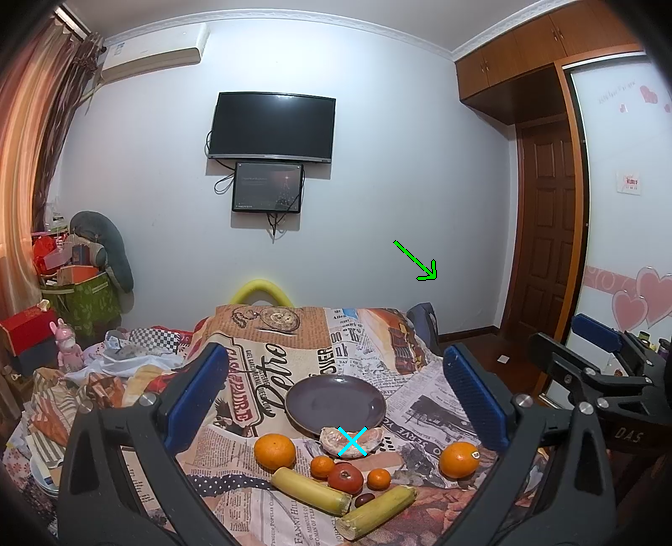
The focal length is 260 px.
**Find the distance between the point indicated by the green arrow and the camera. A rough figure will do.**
approx. 1.8 m

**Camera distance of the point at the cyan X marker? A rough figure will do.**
approx. 0.3 m

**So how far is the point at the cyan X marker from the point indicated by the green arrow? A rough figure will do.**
approx. 1.7 m

